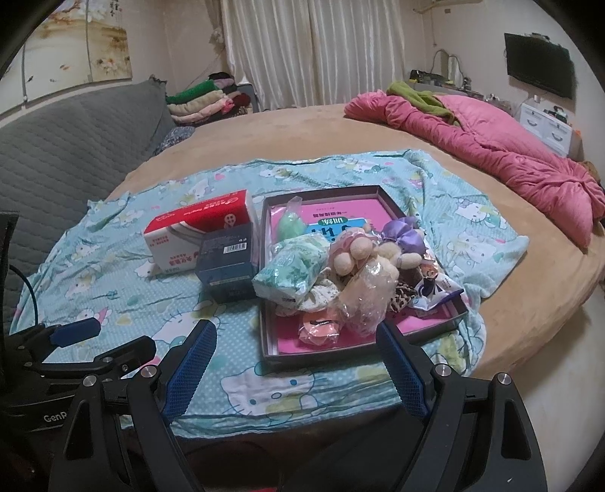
Measured point to point, the bed @ (x=295, y=129) and the tray @ (x=270, y=350) are 1008 mm apart.
Of the tray @ (x=270, y=350) and the bed @ (x=295, y=129), the camera is farther from the bed.
The spot at (x=180, y=164) lies at roughly 798 mm from the camera.
Depth-wise, of the spot at (x=297, y=252) and the spot at (x=177, y=126), the nearer is the spot at (x=297, y=252).
The distance between the camera and the spot at (x=178, y=421) comes out to 194 mm.
Looking at the spot at (x=163, y=108) and the spot at (x=438, y=99), the one further back is the spot at (x=163, y=108).
